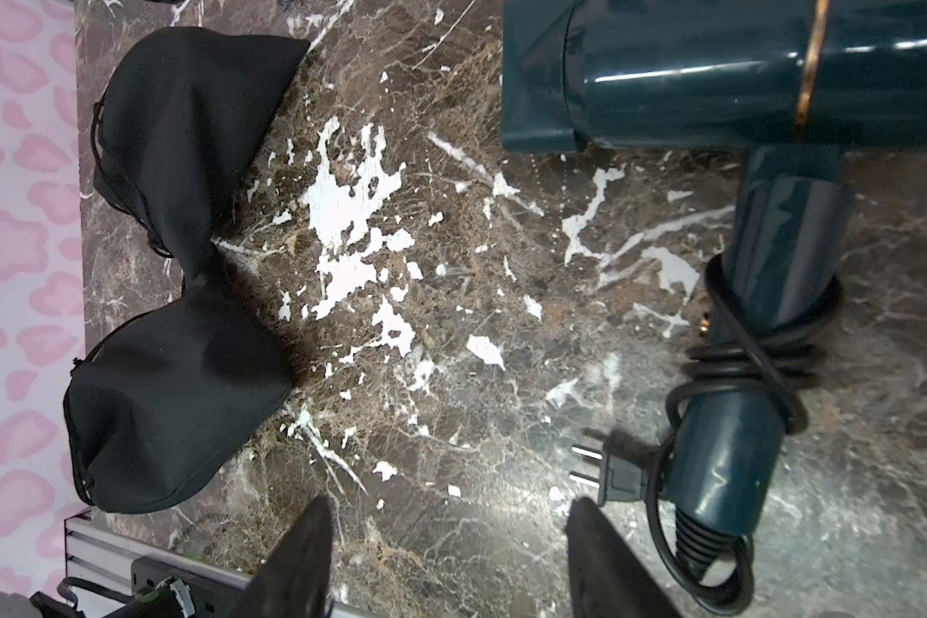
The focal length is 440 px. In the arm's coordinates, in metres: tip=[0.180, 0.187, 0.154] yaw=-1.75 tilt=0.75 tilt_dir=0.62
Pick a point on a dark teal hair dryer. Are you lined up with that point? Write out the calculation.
Dark teal hair dryer: pixel (795, 48)
Where the gripper would land if lowered straight down: (618, 388)
Gap right in the picture ≈ 0.066 m
Gap up in the picture ≈ 0.116 m
Picture right, in the arm's axes = (cos(yaw), sin(yaw)) = (cos(-1.75), sin(-1.75)) = (-0.178, -0.984)
Picture up, in the arm's axes = (-sin(yaw), cos(yaw)) = (0.984, -0.178)
Move = gap right × picture right + gap up × picture up = 0.066 × (-0.178, -0.984) + 0.116 × (0.984, -0.178) = (0.102, -0.086) m
Goal = tip + move = (0.180, 0.187) + (0.102, -0.086) = (0.282, 0.101) m
Length of the move = √(0.102² + (-0.086)²) = 0.133 m
Lined up (within 0.02 m)? 0.133 ≥ 0.02, so no
